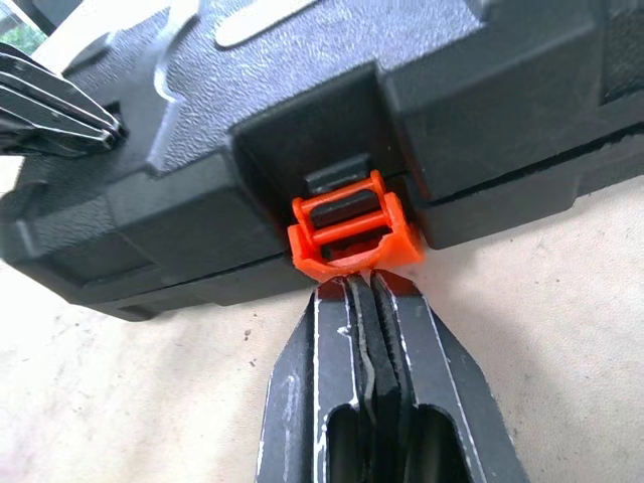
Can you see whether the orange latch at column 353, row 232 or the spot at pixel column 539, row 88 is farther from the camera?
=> the orange latch at column 353, row 232
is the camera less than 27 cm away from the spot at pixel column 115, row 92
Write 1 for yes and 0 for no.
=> 1
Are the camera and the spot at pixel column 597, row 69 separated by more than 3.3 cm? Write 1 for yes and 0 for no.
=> 1
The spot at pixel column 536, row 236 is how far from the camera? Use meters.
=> about 0.104 m
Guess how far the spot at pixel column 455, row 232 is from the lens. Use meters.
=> about 0.105 m
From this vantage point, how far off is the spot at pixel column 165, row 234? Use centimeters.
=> about 10.4 cm
